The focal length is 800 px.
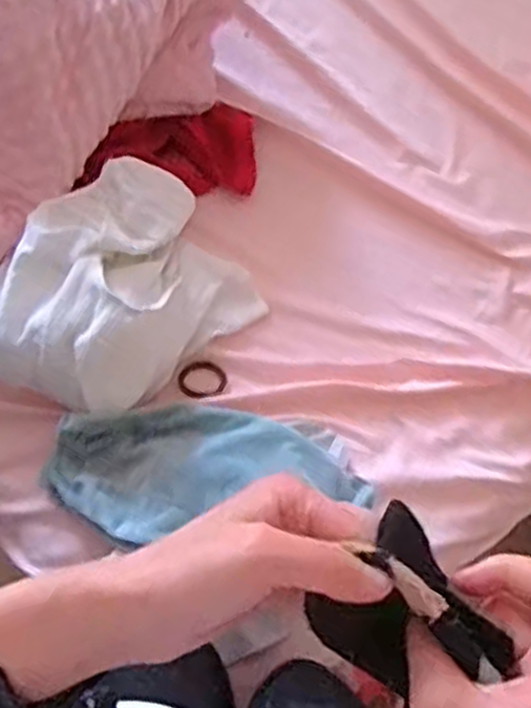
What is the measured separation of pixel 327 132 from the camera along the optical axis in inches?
35.44

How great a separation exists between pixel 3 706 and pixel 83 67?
0.560 m

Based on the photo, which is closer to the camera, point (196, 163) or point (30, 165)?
point (30, 165)

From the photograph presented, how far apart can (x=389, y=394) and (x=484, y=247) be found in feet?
0.656

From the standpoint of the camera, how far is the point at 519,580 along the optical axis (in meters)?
0.329

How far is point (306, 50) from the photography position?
36.35 inches

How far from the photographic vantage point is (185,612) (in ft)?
1.018

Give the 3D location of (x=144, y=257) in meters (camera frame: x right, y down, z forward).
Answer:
(-0.116, -0.093, 0.766)

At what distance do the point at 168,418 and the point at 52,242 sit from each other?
18.8 cm

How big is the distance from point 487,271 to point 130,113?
0.410 m

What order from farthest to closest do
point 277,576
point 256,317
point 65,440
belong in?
point 256,317, point 65,440, point 277,576

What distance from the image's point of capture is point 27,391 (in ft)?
2.371

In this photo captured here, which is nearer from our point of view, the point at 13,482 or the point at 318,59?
the point at 13,482

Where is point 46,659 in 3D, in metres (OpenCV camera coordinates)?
(-0.086, 0.119, 0.325)

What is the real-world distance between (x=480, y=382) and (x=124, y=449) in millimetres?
353

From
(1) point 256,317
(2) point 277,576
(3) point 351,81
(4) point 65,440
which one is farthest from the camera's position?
(3) point 351,81

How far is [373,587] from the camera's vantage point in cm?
31.3

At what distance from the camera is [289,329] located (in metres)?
0.804

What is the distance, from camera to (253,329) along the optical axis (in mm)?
796

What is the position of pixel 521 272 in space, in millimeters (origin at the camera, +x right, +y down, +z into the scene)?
(270, -86, 838)

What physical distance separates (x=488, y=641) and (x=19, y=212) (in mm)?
577

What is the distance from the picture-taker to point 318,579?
0.310 meters

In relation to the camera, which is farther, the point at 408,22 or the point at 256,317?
the point at 408,22
